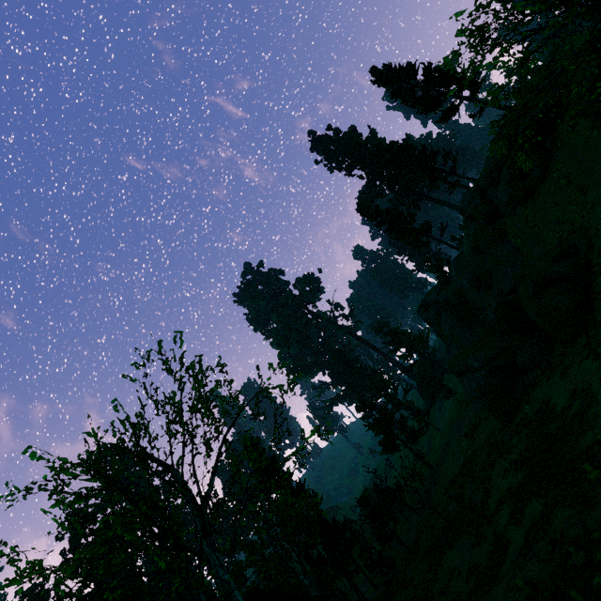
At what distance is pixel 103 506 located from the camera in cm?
6172

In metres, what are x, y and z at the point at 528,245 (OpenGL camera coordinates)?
(19.34, 4.66, -25.52)

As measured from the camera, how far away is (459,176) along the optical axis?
3766cm

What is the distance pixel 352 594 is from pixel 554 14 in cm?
6177

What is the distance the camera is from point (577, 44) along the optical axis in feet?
67.4

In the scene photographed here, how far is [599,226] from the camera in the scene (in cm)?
1692

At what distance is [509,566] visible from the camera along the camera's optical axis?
34.7 ft

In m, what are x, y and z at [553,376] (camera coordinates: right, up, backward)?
(14.87, -4.44, -17.66)

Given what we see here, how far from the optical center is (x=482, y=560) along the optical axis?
49.2 ft

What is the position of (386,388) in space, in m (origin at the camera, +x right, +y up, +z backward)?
(18.24, -18.64, -63.78)

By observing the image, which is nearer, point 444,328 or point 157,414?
point 157,414

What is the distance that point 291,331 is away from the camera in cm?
6838

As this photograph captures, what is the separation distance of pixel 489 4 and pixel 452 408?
40863 mm

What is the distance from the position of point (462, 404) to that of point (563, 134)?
94.3 feet

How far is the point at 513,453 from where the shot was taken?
1686 cm

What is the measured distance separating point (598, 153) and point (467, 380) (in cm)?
1692

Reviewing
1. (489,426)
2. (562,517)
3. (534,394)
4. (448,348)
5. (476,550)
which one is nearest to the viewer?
(562,517)

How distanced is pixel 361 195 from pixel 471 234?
120 feet

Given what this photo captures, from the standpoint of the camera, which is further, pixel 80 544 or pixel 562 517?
pixel 80 544

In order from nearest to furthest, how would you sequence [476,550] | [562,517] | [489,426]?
1. [562,517]
2. [476,550]
3. [489,426]

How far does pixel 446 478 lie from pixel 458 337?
1411cm

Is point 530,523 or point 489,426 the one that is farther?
point 489,426

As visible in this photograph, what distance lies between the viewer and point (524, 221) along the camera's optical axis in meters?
25.3
